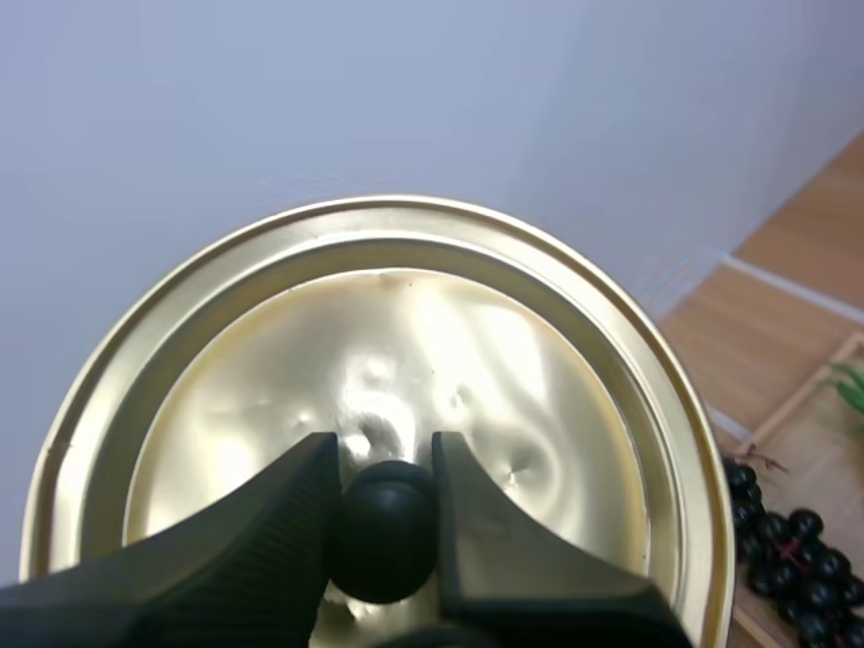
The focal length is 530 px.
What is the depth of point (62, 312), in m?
0.235
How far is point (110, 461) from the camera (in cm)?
13.8
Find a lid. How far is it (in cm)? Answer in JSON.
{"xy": [385, 320], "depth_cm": 15.1}
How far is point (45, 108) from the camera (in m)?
0.198
